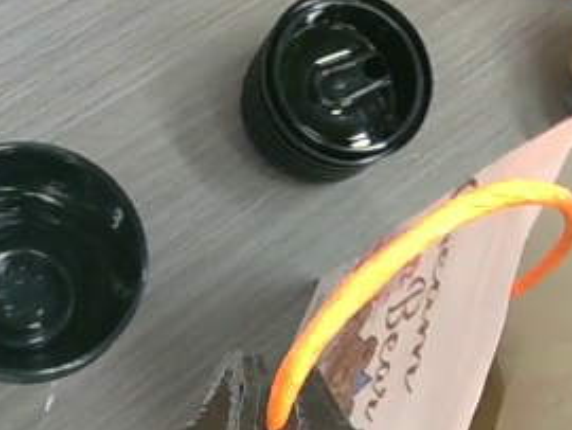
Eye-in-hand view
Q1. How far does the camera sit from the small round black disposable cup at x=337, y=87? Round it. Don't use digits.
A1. forty-three centimetres

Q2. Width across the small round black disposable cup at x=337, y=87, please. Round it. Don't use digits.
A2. nine centimetres

